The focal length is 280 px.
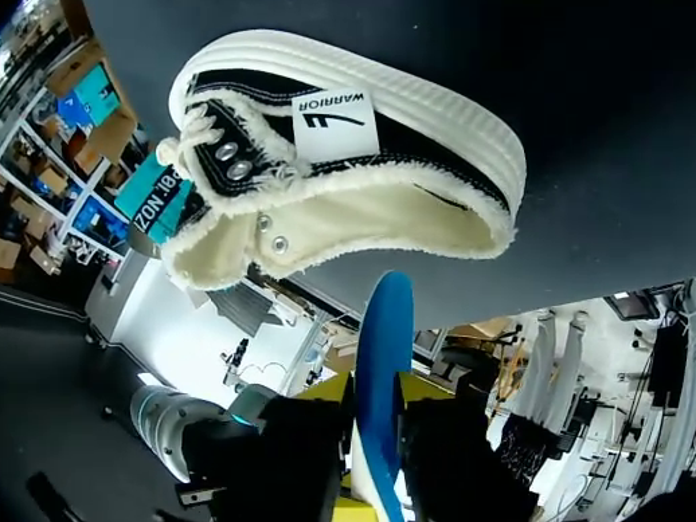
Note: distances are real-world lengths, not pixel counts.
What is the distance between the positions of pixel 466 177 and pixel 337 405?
0.333ft

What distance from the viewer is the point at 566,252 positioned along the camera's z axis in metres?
0.154

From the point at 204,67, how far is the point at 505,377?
316.5cm

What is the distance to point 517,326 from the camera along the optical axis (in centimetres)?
202.0

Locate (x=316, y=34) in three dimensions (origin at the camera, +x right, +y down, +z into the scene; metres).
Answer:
(-0.020, -0.125, 0.118)

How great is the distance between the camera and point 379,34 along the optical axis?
104 mm

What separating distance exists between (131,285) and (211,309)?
117.1 centimetres

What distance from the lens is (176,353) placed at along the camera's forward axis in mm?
2932

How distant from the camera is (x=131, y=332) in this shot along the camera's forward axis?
284.3 cm

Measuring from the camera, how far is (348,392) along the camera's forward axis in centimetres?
10.2

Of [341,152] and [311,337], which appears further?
[311,337]

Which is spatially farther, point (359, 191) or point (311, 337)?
point (311, 337)

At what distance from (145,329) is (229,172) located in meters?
3.914

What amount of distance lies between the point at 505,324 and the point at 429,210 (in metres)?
1.824

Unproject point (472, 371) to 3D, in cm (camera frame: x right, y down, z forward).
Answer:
(108.5, 97.9, 218.9)

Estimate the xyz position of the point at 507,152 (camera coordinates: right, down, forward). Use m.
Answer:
(0.074, -0.052, 0.110)

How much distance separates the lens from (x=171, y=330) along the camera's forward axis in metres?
2.979

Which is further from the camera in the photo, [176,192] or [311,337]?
[311,337]

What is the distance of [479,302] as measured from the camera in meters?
0.306

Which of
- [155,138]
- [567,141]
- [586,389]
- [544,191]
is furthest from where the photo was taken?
[586,389]

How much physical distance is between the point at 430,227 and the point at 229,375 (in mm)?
2009

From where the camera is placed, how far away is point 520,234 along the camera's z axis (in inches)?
6.76

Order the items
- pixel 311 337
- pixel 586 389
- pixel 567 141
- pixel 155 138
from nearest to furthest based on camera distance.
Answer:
pixel 567 141, pixel 155 138, pixel 311 337, pixel 586 389
